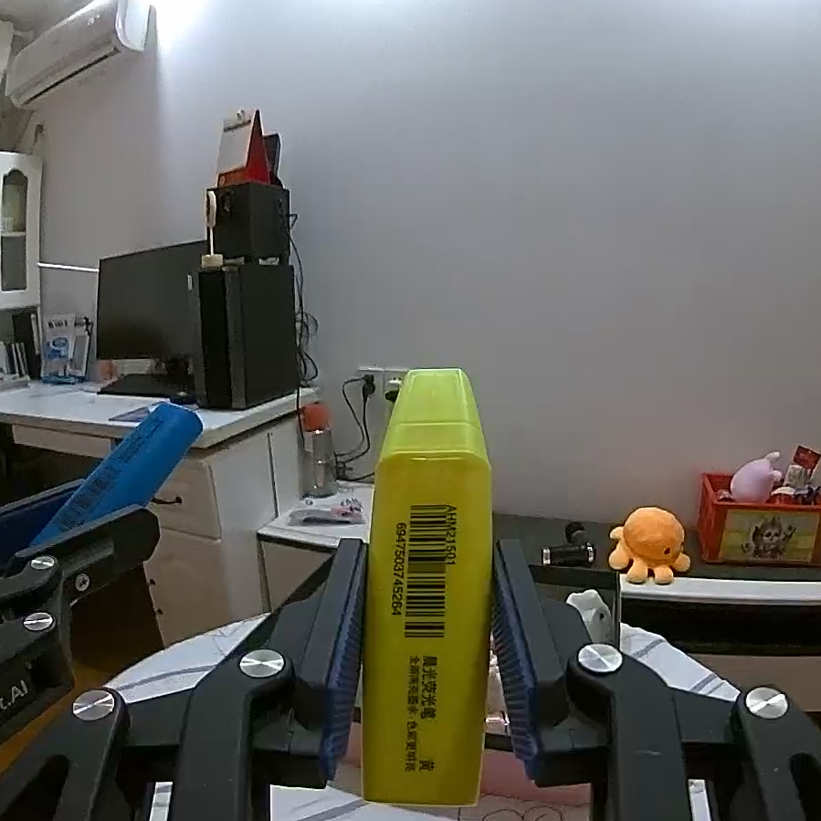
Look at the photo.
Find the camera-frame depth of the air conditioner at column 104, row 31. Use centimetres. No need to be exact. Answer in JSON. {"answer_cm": 148}
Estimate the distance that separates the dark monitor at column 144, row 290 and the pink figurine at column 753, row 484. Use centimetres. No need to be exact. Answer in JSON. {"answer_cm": 180}
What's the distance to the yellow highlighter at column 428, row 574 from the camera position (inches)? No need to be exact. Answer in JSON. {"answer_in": 4}
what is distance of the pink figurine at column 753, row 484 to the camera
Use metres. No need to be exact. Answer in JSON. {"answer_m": 1.15}
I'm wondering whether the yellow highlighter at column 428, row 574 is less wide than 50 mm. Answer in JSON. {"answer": true}
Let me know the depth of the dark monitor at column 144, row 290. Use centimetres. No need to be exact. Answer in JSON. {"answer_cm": 159}
